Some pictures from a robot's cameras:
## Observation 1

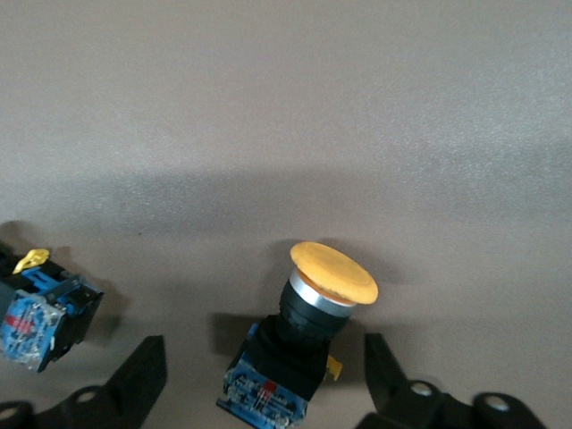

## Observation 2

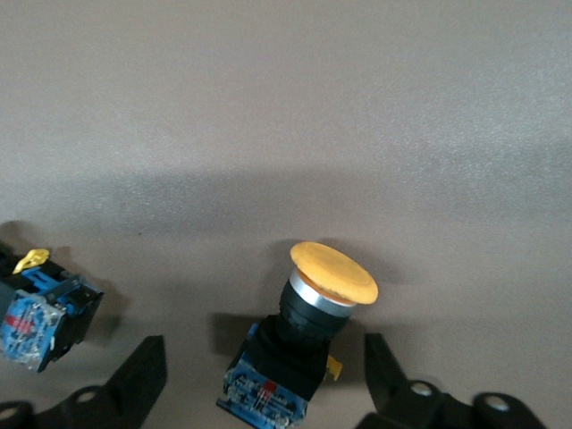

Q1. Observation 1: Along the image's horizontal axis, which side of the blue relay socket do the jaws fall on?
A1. right

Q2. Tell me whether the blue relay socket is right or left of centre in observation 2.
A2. left

